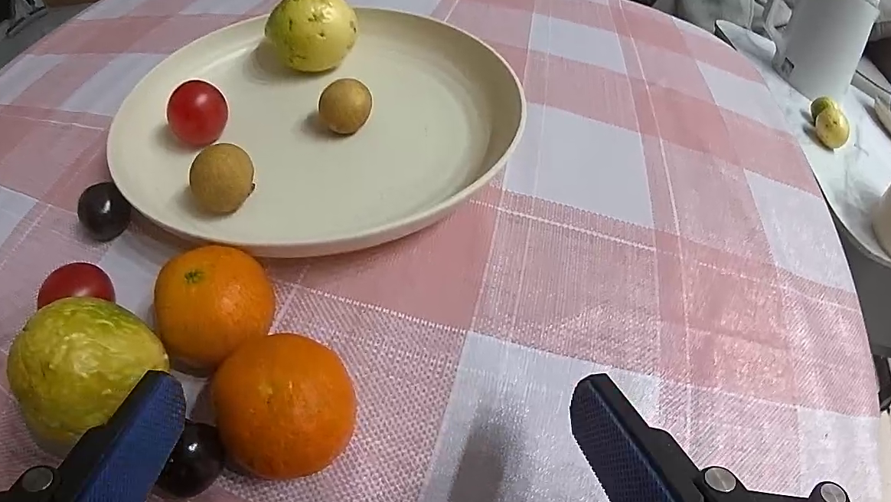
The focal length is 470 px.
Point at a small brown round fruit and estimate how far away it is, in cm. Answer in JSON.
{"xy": [222, 171], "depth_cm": 16.4}
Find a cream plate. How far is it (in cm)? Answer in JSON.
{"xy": [447, 119], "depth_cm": 21.7}
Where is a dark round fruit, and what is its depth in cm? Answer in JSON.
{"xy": [102, 208], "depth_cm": 16.9}
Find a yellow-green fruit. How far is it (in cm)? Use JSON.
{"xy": [311, 28], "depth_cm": 22.3}
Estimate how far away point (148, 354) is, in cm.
11.2
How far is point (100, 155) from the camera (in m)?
0.219
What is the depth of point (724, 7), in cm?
75.2
